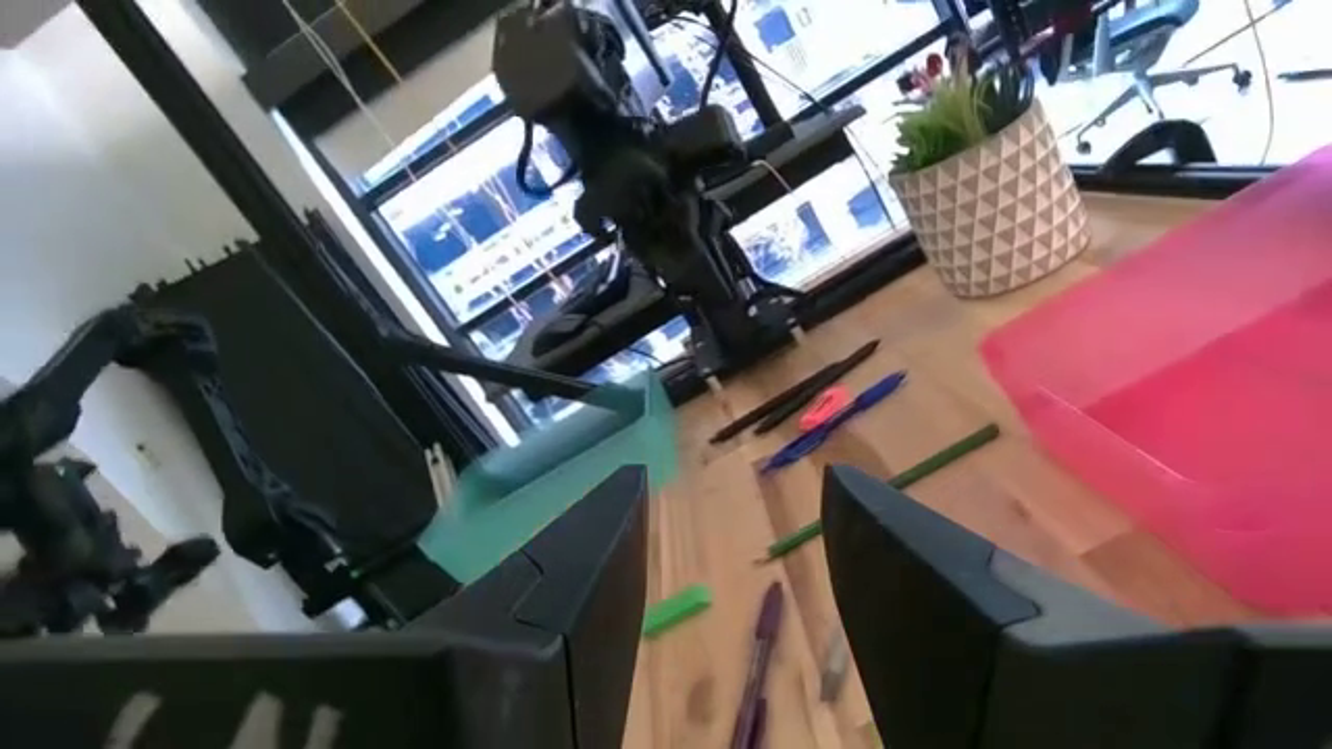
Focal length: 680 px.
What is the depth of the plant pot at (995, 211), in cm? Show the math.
Actual size ≈ 12.5 cm
Edge pixels: (967, 149), (1032, 280)
Size in the image = √((1032 − 967)² + (280 − 149)²) = 146 px
Depth = focal length × actual size ÷ size in the image = 680 × 12.5 ÷ 146 = 58.2 cm
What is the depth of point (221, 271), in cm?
242.7
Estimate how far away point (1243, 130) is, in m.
2.54
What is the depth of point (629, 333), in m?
1.14
